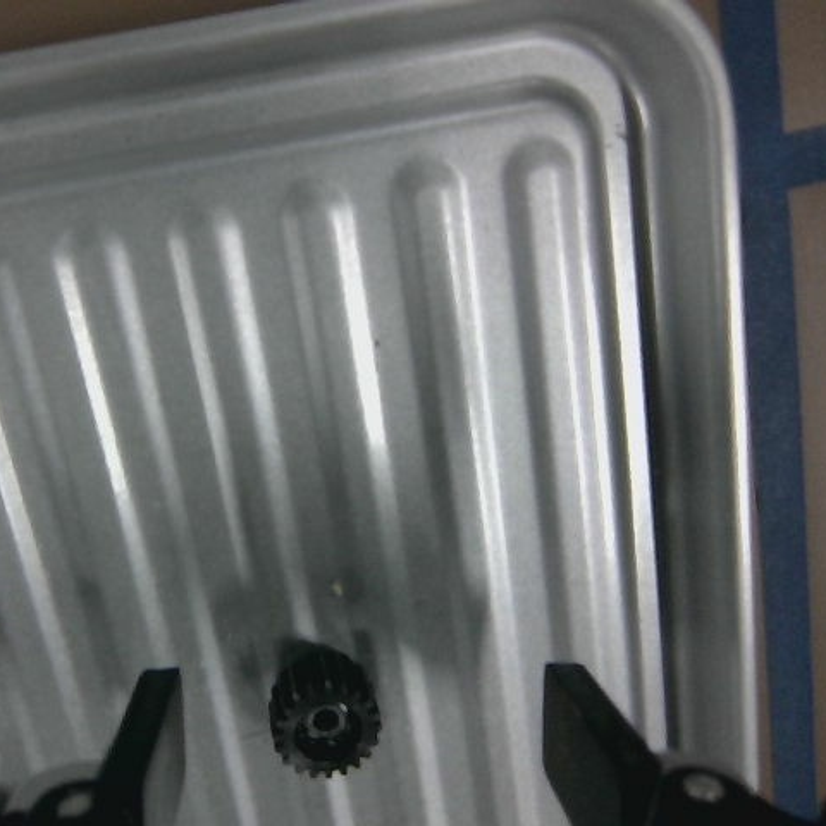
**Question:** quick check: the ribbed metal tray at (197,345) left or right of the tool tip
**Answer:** Left

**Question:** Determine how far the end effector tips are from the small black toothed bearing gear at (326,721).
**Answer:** Approx. 0.008 metres

